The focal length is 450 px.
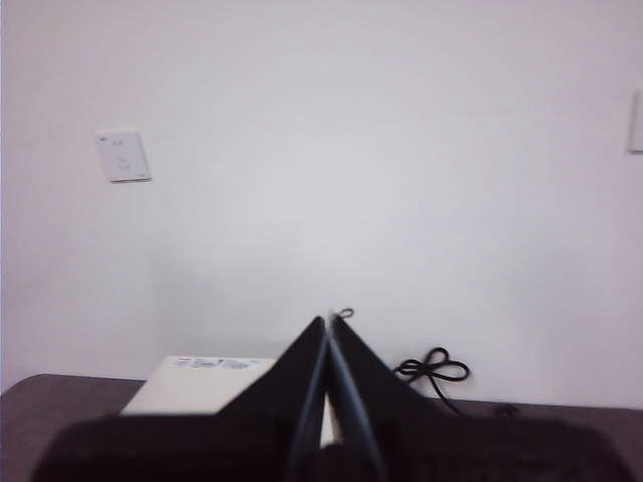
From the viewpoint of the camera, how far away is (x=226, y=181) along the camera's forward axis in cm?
82.4

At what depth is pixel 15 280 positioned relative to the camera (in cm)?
100.6

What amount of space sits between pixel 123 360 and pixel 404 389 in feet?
3.59

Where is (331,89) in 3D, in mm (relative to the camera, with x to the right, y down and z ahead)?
(2, -242, 730)

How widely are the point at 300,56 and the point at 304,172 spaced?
0.611 ft

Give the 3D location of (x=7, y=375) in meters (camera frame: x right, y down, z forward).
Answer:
(-0.800, 0.337, 1.124)

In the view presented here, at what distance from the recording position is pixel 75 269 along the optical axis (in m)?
0.96

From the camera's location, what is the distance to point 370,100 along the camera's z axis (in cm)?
72.4

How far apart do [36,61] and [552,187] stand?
906 mm

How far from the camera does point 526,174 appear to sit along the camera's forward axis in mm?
722

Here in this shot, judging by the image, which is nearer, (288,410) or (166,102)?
(288,410)

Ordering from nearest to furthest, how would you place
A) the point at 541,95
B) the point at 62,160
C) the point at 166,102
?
1. the point at 541,95
2. the point at 166,102
3. the point at 62,160

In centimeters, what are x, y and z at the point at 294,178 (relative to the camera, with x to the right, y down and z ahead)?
(-6.1, -10.9, 79.8)

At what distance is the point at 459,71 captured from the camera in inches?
26.96

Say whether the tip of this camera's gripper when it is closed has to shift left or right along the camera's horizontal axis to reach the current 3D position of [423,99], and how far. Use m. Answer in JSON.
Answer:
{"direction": "right", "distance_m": 0.147}

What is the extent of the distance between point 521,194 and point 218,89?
1.738 feet

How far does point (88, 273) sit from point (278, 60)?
60.5 cm

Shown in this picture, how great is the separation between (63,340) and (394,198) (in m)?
0.83

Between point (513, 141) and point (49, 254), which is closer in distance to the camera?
point (513, 141)

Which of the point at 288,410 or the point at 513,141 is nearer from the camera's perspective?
the point at 288,410

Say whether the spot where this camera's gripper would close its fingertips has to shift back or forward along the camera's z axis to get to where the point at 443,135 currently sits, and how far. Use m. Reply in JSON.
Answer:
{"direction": "forward", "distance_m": 0.589}

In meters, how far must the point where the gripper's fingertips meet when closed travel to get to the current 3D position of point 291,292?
0.76

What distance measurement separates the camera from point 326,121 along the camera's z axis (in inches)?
29.53

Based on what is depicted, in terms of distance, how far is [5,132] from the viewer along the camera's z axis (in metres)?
0.87

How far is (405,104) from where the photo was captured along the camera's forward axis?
0.72 metres

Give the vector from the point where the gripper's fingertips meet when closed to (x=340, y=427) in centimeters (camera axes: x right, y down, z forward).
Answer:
(0.3, 1.7, -3.0)

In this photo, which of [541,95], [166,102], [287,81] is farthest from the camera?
[166,102]
